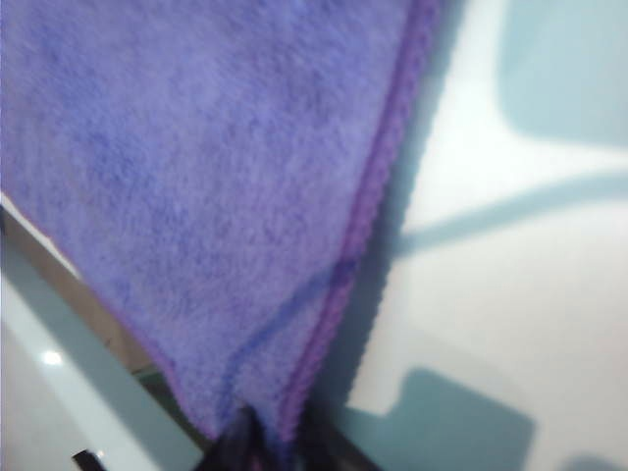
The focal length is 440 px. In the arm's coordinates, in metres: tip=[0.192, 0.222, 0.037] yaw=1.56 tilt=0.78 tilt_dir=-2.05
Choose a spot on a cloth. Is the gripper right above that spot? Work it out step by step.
Cloth: pixel (197, 177)
Spot straight below the gripper: (277, 407)
Gap right in the picture ≈ -0.030 m
Gap up in the picture ≈ 0.047 m
Picture right, in the arm's axes = (cos(yaw), sin(yaw)) = (cos(1.56), sin(1.56)) = (0.011, 1.000)
Picture up, in the arm's axes = (-sin(yaw), cos(yaw)) = (-1.000, 0.011)
Move = gap right * picture right + gap up * picture up = -0.030 * (0.011, 1.000) + 0.047 * (-1.000, 0.011) = (-0.047, -0.029) m
New position = tip + move = (0.192, 0.222) + (-0.047, -0.029) = (0.145, 0.193) m
Length of the move = sqrt((-0.047)^2 + (-0.029)^2) = 0.055 m
Lined up (within 0.02 m)? 0.055 >= 0.02, so no
